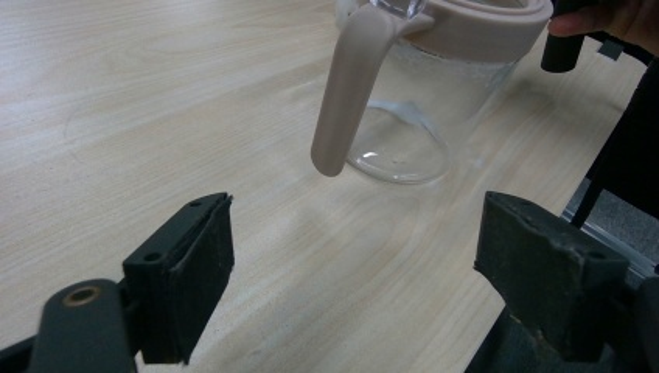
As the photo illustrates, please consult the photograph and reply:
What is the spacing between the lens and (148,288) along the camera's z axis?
0.207ft

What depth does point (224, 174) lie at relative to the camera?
0.555 ft

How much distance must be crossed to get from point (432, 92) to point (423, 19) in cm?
3.6

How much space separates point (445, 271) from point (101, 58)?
0.24m

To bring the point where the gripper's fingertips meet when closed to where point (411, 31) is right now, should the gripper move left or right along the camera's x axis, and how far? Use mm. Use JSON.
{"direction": "right", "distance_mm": 18}

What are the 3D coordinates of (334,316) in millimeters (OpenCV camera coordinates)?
(2, 51, 133)

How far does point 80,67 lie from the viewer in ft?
0.66

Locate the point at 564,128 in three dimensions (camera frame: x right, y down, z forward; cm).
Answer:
(18.1, -4.5, 25.8)

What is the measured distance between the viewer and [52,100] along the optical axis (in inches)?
7.08

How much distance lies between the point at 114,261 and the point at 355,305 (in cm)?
9.7

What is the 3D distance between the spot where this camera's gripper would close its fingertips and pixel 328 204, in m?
0.06

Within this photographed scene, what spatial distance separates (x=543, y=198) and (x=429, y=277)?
10.2cm

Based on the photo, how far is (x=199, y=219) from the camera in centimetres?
8.0

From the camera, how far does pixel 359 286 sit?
0.471 feet

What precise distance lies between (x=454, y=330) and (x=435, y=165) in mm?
84

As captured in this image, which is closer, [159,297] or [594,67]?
[159,297]

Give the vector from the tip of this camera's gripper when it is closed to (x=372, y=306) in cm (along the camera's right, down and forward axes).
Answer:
(0.8, 4.2, 2.5)

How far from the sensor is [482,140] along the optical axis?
8.97 inches

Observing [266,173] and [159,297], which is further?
[266,173]

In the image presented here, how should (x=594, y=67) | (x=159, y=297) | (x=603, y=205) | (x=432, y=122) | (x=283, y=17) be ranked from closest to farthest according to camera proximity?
(x=159, y=297) → (x=432, y=122) → (x=283, y=17) → (x=594, y=67) → (x=603, y=205)

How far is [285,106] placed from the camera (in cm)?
21.2

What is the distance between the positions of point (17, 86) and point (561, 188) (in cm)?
32.1

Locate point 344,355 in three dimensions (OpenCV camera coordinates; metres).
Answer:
(0.005, 0.062, 0.125)

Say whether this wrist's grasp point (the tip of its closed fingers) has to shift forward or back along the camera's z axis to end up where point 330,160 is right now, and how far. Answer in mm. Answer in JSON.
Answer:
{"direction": "forward", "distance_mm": 31}

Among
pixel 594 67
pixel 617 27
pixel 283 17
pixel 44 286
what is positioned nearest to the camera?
pixel 44 286

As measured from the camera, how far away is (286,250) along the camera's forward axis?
0.486 feet

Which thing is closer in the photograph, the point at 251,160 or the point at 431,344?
the point at 431,344
